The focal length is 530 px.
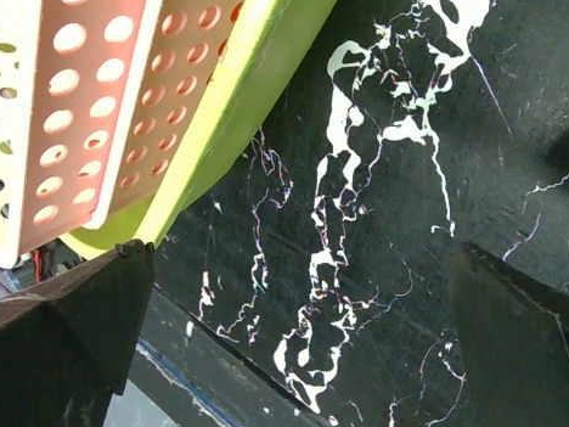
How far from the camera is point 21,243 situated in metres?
0.189

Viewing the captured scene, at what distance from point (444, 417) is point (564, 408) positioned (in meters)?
0.195

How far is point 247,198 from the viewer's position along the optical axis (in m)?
0.288

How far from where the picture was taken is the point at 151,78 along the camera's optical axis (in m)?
0.166

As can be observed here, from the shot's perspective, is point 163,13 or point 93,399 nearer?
point 93,399

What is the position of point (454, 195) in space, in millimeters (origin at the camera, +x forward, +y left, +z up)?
(208, -68, 7)

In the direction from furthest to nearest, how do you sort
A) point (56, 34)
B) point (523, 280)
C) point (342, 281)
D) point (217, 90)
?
point (342, 281) > point (217, 90) > point (56, 34) > point (523, 280)

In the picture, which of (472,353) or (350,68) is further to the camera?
(350,68)

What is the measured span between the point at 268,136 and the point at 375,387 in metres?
0.142

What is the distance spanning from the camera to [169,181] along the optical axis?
0.624 feet

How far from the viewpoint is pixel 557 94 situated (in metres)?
0.169

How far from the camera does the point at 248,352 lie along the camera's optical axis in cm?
34.0

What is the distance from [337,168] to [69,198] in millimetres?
113

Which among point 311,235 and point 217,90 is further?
point 311,235

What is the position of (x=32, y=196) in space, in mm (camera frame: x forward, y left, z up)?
(173, 80, 6)

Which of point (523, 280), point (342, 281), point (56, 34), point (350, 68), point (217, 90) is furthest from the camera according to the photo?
point (342, 281)

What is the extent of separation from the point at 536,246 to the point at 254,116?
12.3cm

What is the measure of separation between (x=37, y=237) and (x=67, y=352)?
4.02 inches

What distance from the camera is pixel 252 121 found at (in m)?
0.221

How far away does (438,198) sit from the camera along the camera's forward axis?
21.3 centimetres

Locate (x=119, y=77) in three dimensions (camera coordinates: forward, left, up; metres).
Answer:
(0.161, 0.049, 0.041)

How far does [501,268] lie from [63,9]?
0.385 ft

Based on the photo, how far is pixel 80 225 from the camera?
0.210 metres
